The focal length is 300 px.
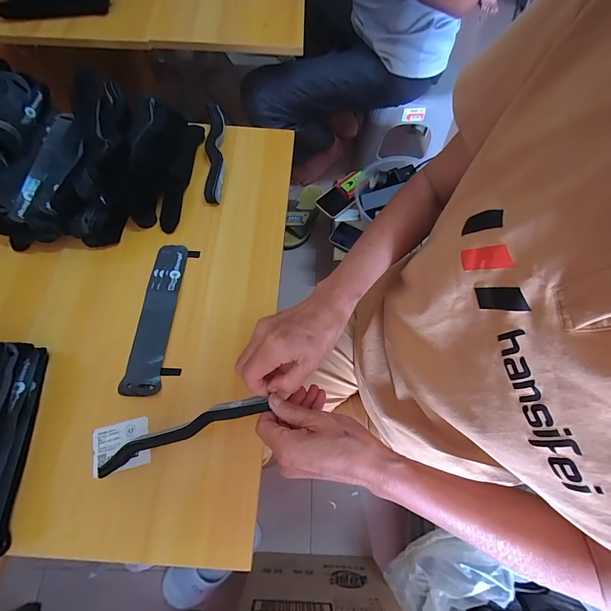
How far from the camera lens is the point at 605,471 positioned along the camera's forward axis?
15.8cm

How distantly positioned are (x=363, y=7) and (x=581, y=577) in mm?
995

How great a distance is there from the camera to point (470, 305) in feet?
0.729

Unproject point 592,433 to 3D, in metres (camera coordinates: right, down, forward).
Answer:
(0.151, 0.067, 0.160)

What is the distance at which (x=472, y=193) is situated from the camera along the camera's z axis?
237 mm

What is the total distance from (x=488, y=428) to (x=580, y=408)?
0.065 meters

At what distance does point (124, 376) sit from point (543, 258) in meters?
0.406

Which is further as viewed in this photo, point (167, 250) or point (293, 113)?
point (293, 113)

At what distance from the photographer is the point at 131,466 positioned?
32.4 centimetres

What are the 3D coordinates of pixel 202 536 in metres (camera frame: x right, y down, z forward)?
(-0.103, 0.231, 0.305)

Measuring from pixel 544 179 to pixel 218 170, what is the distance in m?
0.408

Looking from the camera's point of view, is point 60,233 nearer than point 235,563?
No

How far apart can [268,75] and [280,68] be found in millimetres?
43

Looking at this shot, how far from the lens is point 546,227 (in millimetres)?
167

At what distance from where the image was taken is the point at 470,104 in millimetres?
243

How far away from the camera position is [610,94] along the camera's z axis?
0.147 meters

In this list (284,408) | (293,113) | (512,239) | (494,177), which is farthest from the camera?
(293,113)

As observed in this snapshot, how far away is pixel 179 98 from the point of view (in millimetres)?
951

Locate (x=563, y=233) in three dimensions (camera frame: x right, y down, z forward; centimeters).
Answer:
(13.6, -3.8, 16.0)

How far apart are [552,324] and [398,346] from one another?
0.506 ft

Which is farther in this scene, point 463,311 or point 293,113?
point 293,113

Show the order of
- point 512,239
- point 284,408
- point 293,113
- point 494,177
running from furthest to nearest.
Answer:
point 293,113 → point 284,408 → point 494,177 → point 512,239

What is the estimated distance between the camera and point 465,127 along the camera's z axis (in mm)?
252
